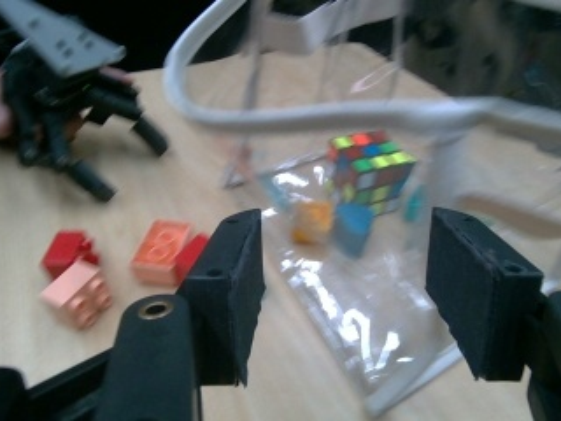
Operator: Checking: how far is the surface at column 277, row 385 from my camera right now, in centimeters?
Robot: Somewhere near 24.2 cm.
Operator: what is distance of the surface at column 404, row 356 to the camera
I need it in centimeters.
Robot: Depth: 25.5 cm.
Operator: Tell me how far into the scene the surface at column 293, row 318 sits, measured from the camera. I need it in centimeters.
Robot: Around 27.7 cm.
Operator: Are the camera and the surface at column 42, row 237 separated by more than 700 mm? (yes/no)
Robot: no
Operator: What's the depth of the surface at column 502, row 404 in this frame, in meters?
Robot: Approximately 0.231 m.
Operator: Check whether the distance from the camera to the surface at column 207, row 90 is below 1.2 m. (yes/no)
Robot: yes
